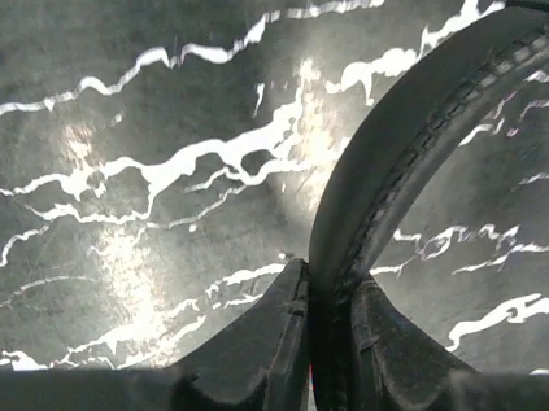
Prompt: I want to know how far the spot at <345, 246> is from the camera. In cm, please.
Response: 10.7 cm

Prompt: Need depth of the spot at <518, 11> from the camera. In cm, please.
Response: 10.5 cm

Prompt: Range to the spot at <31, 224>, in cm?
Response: 21.4 cm

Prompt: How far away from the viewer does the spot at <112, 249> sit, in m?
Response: 0.220 m

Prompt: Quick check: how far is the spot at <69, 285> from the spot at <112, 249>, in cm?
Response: 2.2 cm

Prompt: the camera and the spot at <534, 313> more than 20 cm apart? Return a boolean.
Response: true

